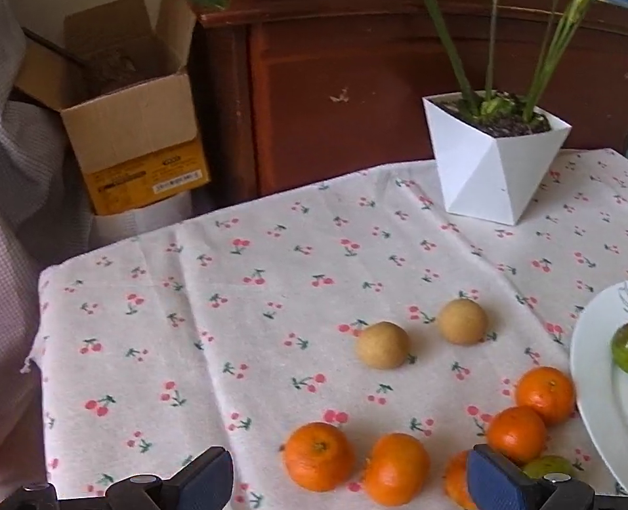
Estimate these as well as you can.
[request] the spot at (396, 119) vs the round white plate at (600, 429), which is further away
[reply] the spot at (396, 119)
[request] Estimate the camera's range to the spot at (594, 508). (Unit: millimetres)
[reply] about 74mm
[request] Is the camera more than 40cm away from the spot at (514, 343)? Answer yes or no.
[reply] no
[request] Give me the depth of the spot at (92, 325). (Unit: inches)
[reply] about 11.2in
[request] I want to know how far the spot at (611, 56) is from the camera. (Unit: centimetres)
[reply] about 40.0cm
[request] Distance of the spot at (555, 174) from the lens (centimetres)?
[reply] about 43.0cm
